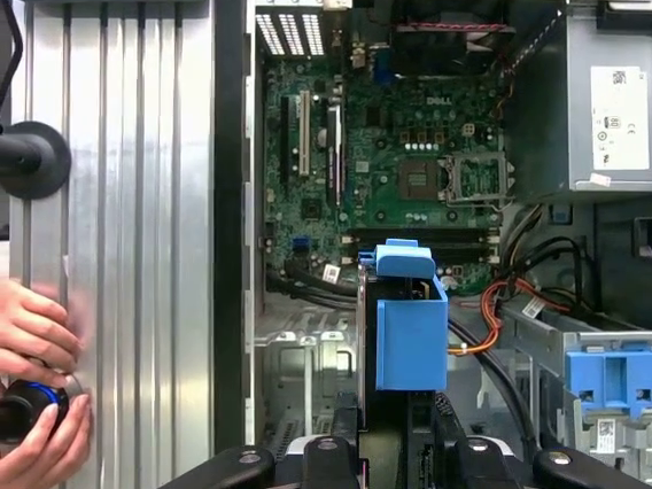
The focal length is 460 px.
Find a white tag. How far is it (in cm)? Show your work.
Pixel: (621, 148)
Edge pixels: (620, 68), (620, 170)
Size in pixels = 170 - 68 = 102 px
Real size ≈ 7.7 cm
Depth = focal length · real size / size in pixels = 460 · 7.7 / 102 = 34.7 cm
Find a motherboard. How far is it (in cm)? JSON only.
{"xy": [373, 162], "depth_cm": 47.2}
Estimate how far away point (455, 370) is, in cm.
48.9
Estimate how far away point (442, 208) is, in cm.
47.3
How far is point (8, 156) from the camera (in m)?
0.438
